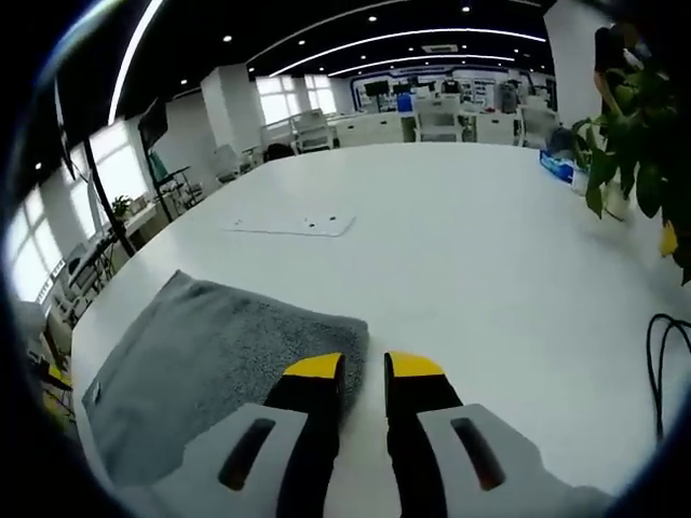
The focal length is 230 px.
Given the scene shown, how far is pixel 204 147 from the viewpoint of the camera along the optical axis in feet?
11.909

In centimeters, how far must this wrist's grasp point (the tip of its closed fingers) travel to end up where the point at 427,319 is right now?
6.6

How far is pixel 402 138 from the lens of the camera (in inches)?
88.25

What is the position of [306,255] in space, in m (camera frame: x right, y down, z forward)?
(-0.064, 0.004, 0.285)

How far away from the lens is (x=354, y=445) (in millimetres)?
105

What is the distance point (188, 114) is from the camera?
3.111 meters

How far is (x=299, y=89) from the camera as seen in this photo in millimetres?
4986

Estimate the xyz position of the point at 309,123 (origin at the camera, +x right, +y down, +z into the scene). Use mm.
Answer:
(-594, -1608, 2485)

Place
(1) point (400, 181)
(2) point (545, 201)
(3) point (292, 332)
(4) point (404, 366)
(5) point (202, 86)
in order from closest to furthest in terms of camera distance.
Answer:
1. (4) point (404, 366)
2. (3) point (292, 332)
3. (2) point (545, 201)
4. (1) point (400, 181)
5. (5) point (202, 86)

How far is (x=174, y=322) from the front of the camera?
0.220m

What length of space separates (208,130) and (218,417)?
17.714 feet

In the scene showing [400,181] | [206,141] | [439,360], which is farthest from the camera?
[206,141]

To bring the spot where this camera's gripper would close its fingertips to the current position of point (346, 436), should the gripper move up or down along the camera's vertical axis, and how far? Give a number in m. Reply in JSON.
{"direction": "down", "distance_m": 0.062}

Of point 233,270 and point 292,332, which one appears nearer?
point 292,332

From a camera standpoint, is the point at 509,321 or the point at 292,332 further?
the point at 292,332

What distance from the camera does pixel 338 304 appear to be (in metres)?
0.208

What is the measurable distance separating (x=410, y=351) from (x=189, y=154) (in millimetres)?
5123

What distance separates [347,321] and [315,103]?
22.457 feet

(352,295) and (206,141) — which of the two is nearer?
(352,295)

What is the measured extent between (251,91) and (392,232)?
504.1 centimetres

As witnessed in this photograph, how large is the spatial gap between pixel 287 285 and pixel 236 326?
7.3 centimetres

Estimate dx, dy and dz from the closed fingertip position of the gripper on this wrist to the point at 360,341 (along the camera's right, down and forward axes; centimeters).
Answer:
(-0.9, 1.2, 3.5)

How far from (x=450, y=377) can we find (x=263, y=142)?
10.451ft

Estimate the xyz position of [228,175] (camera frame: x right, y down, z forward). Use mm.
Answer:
(-1883, -1129, 2831)

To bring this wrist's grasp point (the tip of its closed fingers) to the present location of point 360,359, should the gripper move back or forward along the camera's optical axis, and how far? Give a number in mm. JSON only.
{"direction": "forward", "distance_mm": 24}

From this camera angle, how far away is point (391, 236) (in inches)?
11.06

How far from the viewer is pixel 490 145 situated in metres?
0.605
